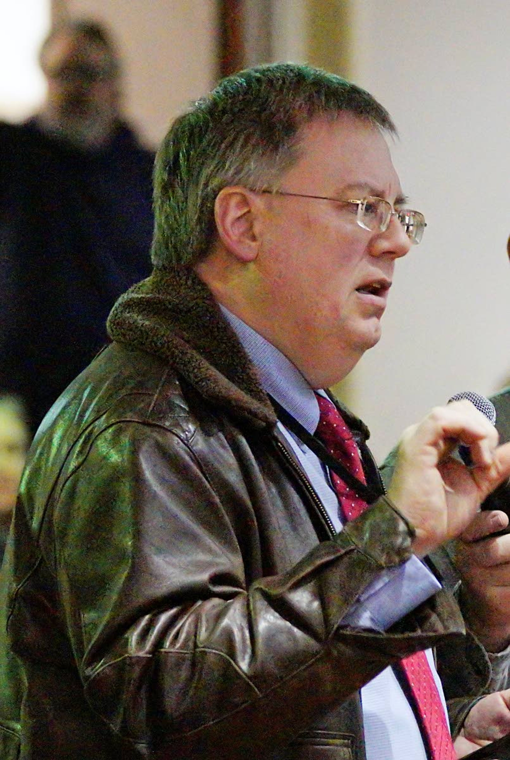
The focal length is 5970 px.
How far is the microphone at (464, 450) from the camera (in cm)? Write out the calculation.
Edges: (457, 393), (471, 465)
Actual size across the line of sight: about 6.0 cm
Size in pixels = sqrt((471 - 457)^2 + (465 - 393)^2) = 73 px
Depth = focal length * actual size / size in pixels = 5970 * 6.0 / 73 = 490.7 cm
